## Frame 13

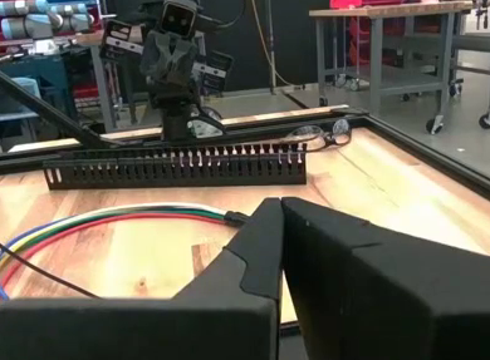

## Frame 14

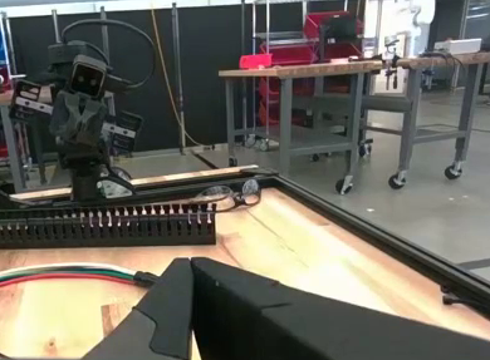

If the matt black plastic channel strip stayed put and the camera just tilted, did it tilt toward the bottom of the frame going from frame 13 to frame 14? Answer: no
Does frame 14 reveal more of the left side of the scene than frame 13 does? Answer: no
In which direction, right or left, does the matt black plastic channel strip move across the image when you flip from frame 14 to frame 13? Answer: right
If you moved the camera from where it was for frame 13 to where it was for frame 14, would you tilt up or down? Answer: up
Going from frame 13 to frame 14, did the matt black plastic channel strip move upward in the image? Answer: no
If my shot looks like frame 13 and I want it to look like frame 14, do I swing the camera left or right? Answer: right
